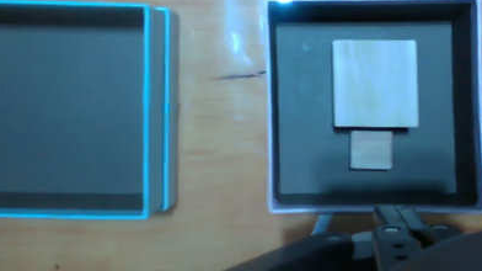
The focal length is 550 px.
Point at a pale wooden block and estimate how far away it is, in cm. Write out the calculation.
Position in the image: (375, 64)
Edges: (375, 41), (375, 127)
Size in the image = 127 - 41 = 86 px
Real size ≈ 5.9 cm
Depth = focal length × real size / size in the image = 550 × 5.9 / 86 = 37.7 cm
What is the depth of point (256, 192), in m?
0.452
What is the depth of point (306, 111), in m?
0.445
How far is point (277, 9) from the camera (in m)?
0.392
